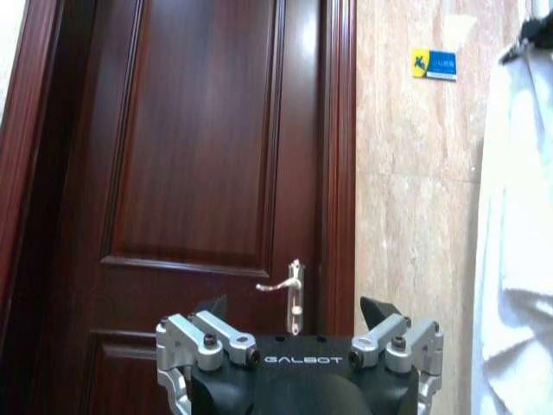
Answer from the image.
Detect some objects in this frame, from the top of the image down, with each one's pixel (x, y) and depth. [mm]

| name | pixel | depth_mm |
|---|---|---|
| blue and yellow sign | [425, 63] | 743 |
| dark red wooden door | [192, 176] | 756 |
| silver door handle | [294, 284] | 694 |

